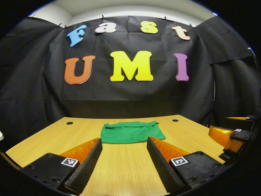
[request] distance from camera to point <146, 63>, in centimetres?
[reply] 67.7 cm
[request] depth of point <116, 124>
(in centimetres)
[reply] 56.6 cm
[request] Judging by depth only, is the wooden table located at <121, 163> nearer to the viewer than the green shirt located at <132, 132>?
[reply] Yep
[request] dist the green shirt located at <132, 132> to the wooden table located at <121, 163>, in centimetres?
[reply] 24.3 cm
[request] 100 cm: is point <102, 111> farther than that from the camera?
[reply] Nope
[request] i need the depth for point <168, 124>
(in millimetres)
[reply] 570 mm
